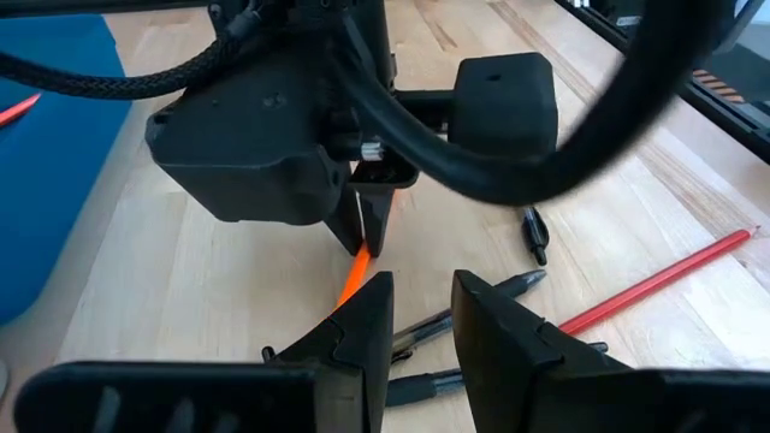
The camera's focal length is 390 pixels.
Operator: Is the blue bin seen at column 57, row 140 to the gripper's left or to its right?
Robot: left
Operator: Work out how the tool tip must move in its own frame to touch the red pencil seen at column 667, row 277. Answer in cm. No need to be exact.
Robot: right: 15 cm, down: 5 cm and forward: 10 cm
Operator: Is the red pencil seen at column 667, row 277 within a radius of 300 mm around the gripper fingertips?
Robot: yep
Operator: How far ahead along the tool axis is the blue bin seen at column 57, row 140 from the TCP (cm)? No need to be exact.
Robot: 14 cm
